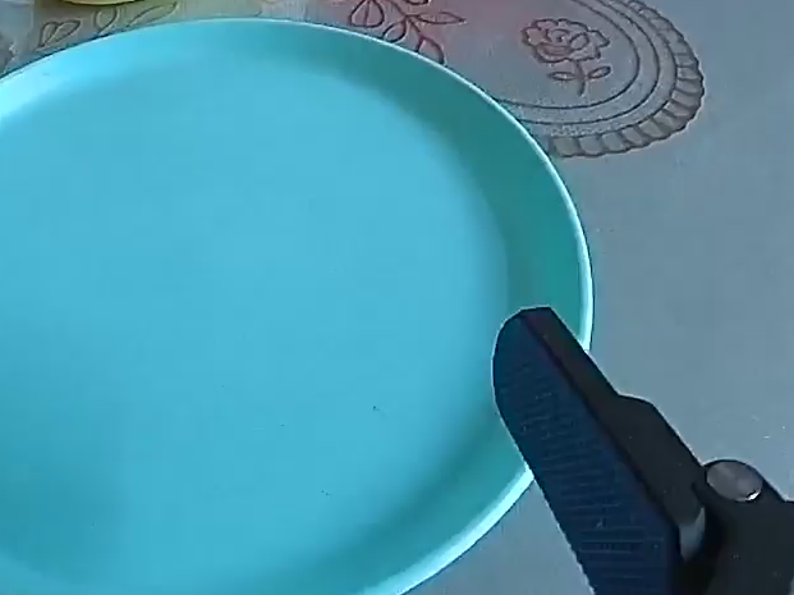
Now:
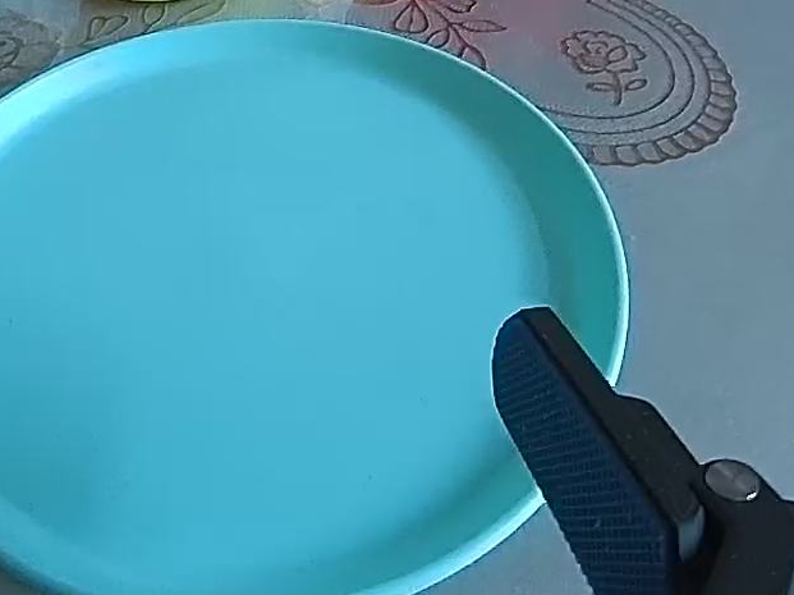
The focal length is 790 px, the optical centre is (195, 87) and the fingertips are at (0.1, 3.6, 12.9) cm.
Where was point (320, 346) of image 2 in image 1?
[276, 354]
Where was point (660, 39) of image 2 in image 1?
[624, 24]
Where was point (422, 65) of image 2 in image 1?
[379, 61]
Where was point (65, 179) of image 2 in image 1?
[18, 190]
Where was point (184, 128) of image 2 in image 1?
[137, 134]
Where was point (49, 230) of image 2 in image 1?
[2, 244]
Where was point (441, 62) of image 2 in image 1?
[398, 57]
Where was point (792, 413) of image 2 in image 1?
[769, 410]
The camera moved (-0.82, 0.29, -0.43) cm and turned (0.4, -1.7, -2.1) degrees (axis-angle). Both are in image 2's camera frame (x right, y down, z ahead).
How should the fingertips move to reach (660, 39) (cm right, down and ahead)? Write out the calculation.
In image 1: (624, 24)
Lens distortion: too large to triangulate
Depth by eye: about 27.5 cm
Right of the camera: about 18.5 cm
Down from the camera: about -1.9 cm
Offset = (right, down, depth) - fingertips = (18.5, -1.9, 27.5) - (0.1, 3.6, 12.9) = (18.4, -5.5, 14.6) cm
If I closed now, would that point be between the fingertips? no
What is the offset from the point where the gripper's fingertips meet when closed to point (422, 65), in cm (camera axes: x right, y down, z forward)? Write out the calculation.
In image 1: (379, 61)
Lens distortion: too large to triangulate
Depth by eye: about 26.4 cm
Right of the camera: about 7.8 cm
Down from the camera: about -0.8 cm
Offset = (right, down, depth) - fingertips = (7.8, -0.8, 26.4) - (0.1, 3.6, 12.9) = (7.7, -4.4, 13.5) cm
If I closed now, would that point be between the fingertips? no
